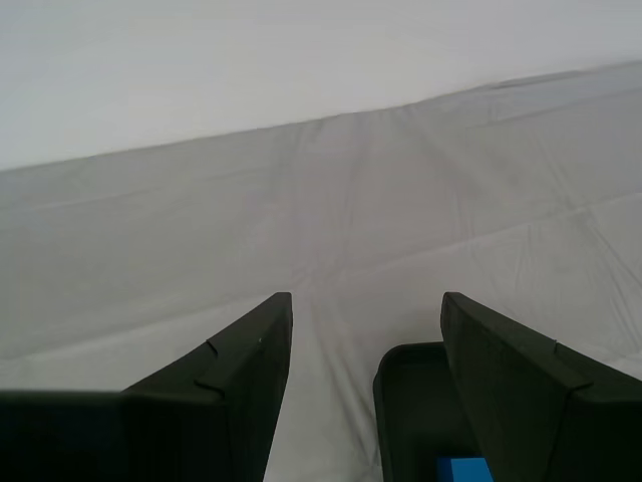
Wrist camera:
1. Let me know the depth of the spot at pixel (x=189, y=50).
Its depth is about 381 millimeters.
2. Is the camera more than 200 millimeters away from the spot at pixel (x=324, y=399)? Return a boolean.
True
3. Between the spot at pixel (x=218, y=101) and the spot at pixel (x=92, y=92), what's the distance?
Estimated: 124 millimeters.
